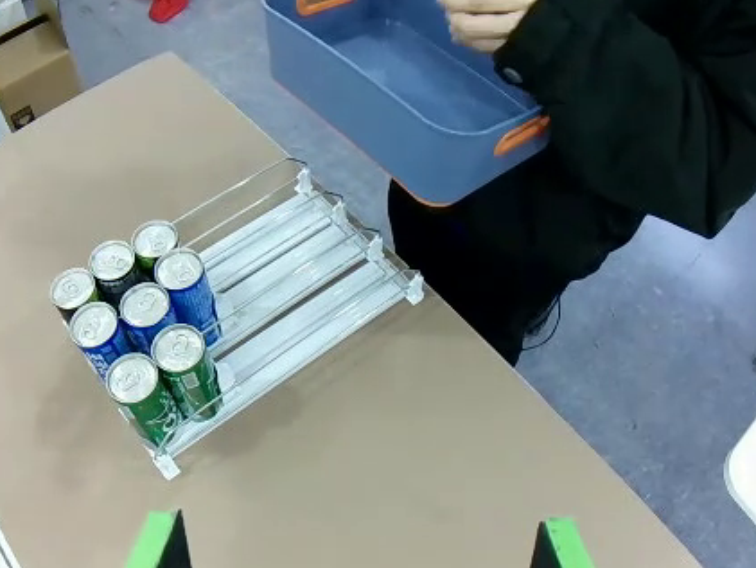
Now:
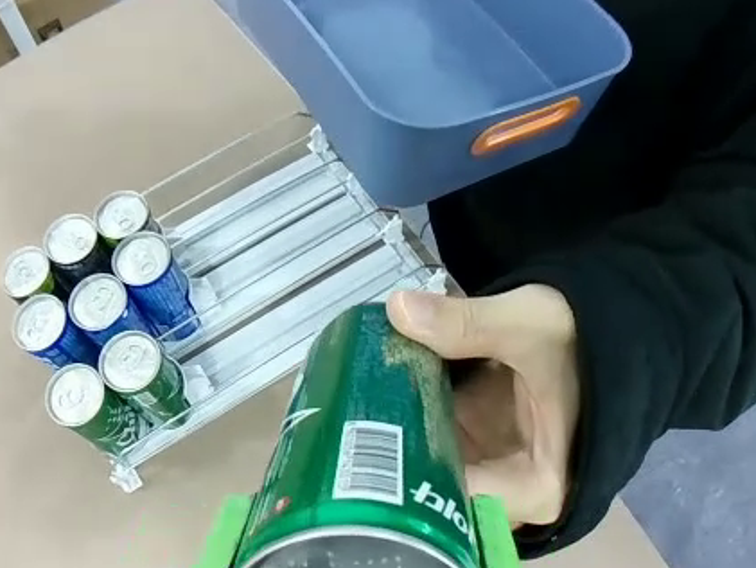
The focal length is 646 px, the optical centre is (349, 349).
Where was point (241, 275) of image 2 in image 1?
[252, 293]
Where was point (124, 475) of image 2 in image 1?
[165, 462]
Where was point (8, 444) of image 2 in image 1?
[51, 451]
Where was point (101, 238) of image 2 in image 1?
[138, 258]
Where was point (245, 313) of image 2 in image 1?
[258, 322]
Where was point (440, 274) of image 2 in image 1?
[418, 279]
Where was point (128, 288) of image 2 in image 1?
[170, 292]
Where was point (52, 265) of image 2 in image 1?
[97, 281]
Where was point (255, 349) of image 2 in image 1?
[270, 351]
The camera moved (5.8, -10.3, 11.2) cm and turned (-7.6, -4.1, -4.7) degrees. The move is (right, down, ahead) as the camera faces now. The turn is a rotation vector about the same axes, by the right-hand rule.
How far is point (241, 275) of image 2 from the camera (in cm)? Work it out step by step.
Match in image 1: (252, 293)
Lens distortion: small
With the camera's turn undone = (252, 293) rotated by (7.6, 4.1, 4.7) degrees = (306, 200)
Disparity in y = 200 - 275 = -75 px
Pixels from centre = 200 - 349 = -149 px
Depth = (focal length · move down - pixels from centre · move ahead) / disparity = (646 · (-10.3) - (-149) · 11.2) / (-75) = (-6653.8 - (-1668.8)) / (-75) = -4985 / (-75) = 66.5 cm
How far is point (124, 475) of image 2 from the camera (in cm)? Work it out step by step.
Match in image 1: (165, 462)
Lens distortion: too large to triangulate
Depth by eye ≈ 58.8 cm
